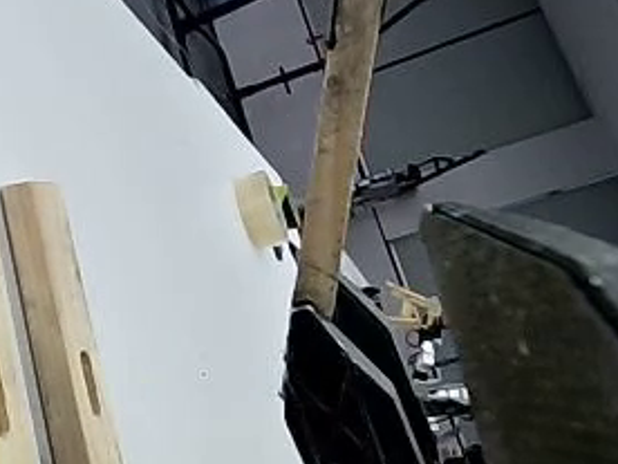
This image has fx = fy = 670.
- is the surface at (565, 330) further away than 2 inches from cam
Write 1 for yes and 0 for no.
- 1
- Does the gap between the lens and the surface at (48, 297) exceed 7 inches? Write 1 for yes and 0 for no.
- 1
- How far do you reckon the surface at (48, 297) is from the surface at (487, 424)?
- approx. 10.7 inches
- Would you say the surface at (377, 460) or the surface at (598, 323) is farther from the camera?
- the surface at (377, 460)
